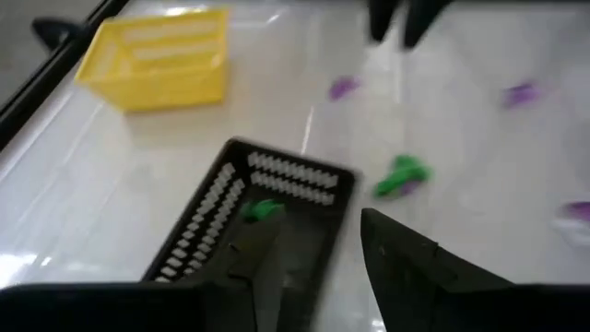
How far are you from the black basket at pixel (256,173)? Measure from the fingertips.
162 millimetres
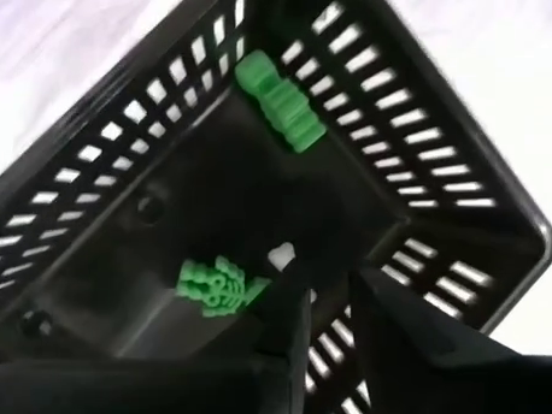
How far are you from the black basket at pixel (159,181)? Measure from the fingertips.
66 millimetres
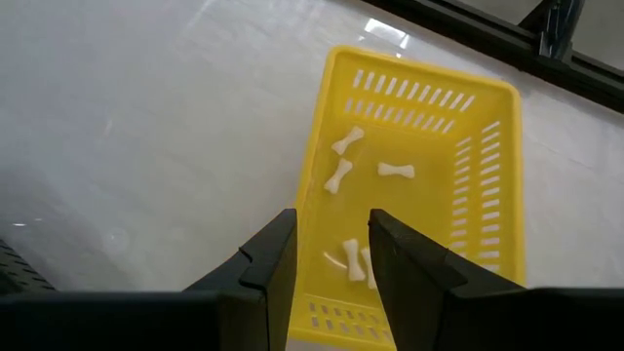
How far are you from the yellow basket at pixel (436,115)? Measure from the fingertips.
136 millimetres
